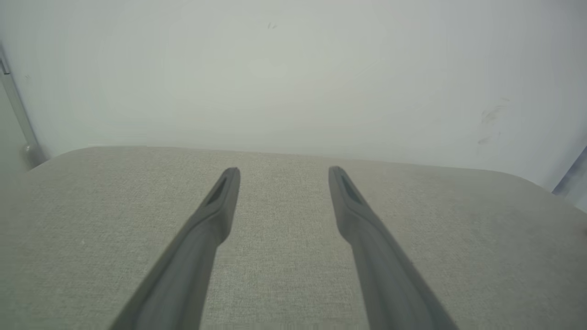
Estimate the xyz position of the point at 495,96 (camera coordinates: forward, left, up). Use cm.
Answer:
(68.7, -63.5, 18.6)

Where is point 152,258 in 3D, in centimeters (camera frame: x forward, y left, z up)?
(22.6, 14.5, -10.5)

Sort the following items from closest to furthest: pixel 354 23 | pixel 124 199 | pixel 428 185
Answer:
pixel 124 199 < pixel 428 185 < pixel 354 23

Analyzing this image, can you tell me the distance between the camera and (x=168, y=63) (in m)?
0.56

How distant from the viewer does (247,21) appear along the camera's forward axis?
53.7cm

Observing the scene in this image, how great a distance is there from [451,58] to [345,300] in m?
0.70

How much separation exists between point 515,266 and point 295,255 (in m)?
0.28

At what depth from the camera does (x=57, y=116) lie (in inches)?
23.61

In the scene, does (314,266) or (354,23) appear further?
(354,23)

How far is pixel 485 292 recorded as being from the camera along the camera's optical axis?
235 mm

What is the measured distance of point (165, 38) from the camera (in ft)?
1.76

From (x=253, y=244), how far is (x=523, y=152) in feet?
3.46

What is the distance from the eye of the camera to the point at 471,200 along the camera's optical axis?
1.308ft

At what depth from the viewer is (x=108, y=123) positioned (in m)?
0.62

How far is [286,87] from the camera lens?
2.016 ft

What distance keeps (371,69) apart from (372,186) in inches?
14.63

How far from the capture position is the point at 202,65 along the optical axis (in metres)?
0.57

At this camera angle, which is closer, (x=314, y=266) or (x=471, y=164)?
(x=314, y=266)

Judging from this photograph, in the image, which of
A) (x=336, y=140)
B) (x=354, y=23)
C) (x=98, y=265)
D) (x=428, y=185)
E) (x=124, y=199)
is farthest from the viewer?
(x=336, y=140)

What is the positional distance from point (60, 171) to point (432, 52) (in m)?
0.86

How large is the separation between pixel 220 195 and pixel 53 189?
0.38 m

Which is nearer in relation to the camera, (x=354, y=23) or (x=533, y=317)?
(x=533, y=317)

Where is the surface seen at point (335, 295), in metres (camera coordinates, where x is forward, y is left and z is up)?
(0.217, -0.041, -0.136)
